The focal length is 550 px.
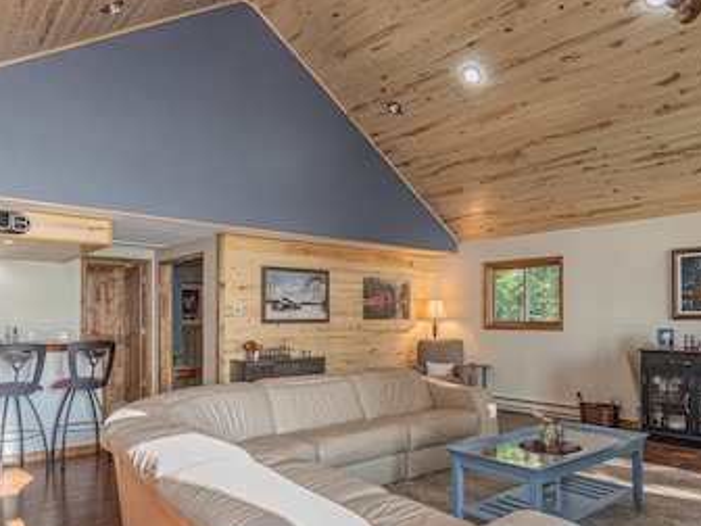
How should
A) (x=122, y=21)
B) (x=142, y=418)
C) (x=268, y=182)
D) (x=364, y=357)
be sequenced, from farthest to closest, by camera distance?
(x=364, y=357)
(x=268, y=182)
(x=122, y=21)
(x=142, y=418)

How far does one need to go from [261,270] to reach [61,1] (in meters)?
3.21

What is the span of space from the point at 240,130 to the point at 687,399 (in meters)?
5.32

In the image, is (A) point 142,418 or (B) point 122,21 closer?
(A) point 142,418

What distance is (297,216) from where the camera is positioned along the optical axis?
249 inches

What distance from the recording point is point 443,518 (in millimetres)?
2100

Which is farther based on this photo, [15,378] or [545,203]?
[545,203]

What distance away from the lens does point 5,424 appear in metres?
5.13

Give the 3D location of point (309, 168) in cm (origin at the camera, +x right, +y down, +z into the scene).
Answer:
(-41, -103, 650)

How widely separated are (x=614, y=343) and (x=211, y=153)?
196 inches

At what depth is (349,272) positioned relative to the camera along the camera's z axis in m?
7.51

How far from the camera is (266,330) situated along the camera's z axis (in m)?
6.63

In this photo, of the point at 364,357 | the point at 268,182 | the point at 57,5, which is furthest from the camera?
the point at 364,357

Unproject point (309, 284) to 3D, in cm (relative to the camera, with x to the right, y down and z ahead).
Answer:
(-47, 32, 706)

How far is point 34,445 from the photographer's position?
17.4 ft

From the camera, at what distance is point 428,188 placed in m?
7.35

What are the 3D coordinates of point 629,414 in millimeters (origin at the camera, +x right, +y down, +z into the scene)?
(3309, 1799, 6000)

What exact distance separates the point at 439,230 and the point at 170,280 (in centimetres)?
374

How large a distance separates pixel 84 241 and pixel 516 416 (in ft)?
17.5

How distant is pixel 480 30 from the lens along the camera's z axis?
15.9ft

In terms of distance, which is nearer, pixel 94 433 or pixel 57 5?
pixel 57 5

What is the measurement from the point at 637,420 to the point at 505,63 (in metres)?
4.16

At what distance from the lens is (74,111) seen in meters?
5.07
